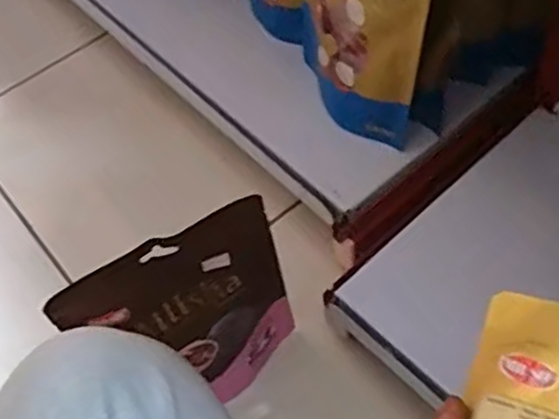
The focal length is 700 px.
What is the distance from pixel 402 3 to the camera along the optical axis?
57.0 centimetres

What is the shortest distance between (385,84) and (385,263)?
16.6 centimetres

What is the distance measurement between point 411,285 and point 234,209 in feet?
0.715

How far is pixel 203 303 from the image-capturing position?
1.869 ft

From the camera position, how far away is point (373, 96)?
2.170 feet

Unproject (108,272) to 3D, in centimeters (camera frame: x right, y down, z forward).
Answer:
(-12.2, 4.5, 51.2)

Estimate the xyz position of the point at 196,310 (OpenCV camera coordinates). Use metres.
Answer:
(-0.066, 0.081, 0.570)

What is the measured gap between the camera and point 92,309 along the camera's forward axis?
52.2cm

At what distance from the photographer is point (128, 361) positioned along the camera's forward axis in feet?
1.361

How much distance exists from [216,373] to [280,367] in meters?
0.201

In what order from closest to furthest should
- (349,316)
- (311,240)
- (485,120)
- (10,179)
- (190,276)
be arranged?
(190,276) < (349,316) < (485,120) < (311,240) < (10,179)

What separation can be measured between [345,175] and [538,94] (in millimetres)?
231

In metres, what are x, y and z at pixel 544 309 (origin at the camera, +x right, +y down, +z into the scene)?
(0.132, 0.050, 0.339)

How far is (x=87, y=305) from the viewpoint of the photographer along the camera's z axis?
518 millimetres

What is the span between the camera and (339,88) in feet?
2.230

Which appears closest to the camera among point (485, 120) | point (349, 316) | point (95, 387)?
point (95, 387)

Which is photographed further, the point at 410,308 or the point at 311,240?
the point at 311,240

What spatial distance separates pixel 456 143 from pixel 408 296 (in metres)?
0.161

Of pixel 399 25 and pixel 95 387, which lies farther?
pixel 399 25

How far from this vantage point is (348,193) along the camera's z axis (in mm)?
792

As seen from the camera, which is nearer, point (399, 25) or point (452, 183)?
point (399, 25)

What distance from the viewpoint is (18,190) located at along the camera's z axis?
88.6 centimetres

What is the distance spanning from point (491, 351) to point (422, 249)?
0.315m
